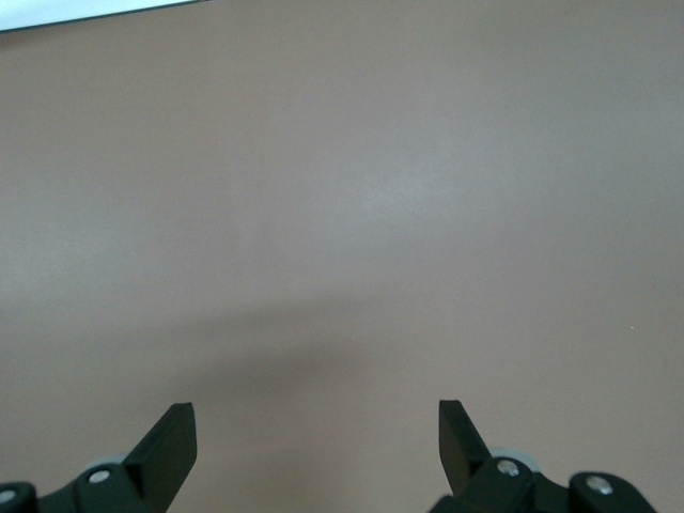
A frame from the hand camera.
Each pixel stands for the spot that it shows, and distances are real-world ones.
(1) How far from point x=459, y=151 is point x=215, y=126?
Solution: 14.6 inches
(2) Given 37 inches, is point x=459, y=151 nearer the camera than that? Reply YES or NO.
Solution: YES
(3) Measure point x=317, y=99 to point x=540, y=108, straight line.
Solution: 13.2 inches
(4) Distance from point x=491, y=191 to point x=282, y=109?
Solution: 13.4 inches
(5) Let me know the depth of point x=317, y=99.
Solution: 24.6 inches
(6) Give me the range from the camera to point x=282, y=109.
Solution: 24.6 inches
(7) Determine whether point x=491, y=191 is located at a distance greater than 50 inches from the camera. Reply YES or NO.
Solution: NO
